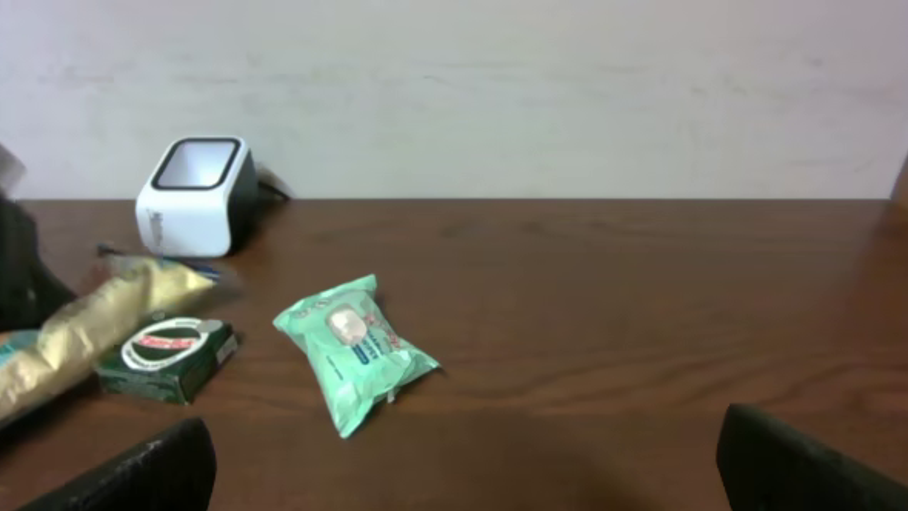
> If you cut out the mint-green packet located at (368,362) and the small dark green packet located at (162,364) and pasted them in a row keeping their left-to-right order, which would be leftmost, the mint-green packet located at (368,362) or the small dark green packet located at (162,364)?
the small dark green packet
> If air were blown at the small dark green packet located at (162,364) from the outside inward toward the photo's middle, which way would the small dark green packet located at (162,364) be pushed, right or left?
right
